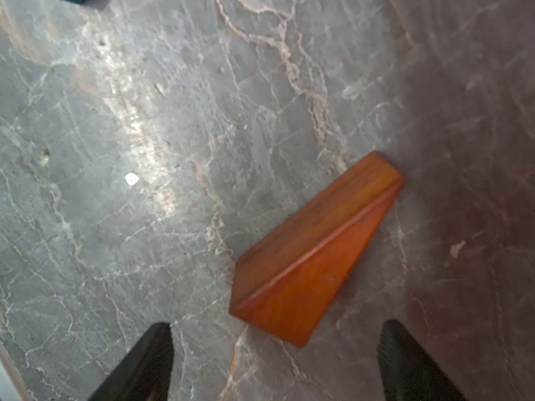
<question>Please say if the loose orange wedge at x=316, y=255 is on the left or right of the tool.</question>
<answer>right</answer>
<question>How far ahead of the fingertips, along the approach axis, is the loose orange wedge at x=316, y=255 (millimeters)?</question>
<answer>13</answer>
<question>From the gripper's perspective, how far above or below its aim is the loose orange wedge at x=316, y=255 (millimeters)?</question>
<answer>up by 19</answer>
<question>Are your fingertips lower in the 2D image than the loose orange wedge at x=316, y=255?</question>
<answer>yes</answer>
